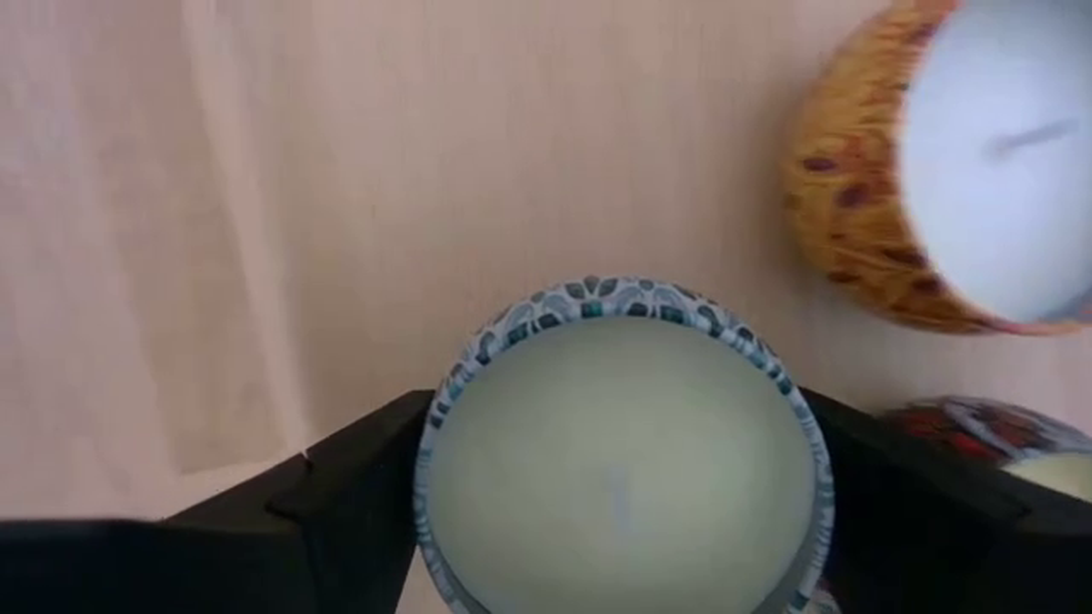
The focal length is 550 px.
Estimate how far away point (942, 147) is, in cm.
8.6
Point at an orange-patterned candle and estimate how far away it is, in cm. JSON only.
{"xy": [947, 162], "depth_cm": 8.7}
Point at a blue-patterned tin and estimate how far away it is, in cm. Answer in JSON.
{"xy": [623, 461], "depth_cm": 7.8}
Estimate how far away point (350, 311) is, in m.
0.256
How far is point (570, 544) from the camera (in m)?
0.079
